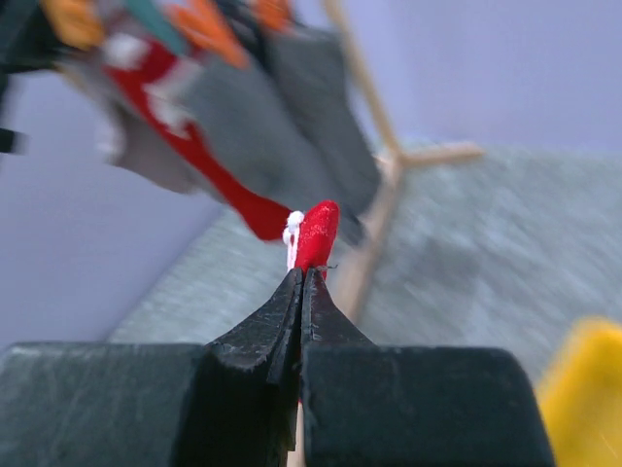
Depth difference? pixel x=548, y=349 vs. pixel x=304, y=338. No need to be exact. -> Pixel x=548, y=349 is 299 millimeters farther back.
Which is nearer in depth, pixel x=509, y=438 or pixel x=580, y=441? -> That's pixel x=509, y=438.
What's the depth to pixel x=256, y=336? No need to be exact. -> 84 millimeters.
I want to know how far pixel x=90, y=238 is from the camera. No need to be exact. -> 734 millimeters or so.
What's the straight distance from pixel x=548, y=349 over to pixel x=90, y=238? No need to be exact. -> I get 768 millimeters.
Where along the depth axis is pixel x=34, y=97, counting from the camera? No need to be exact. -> Pixel x=34, y=97 sits about 631 millimeters away.
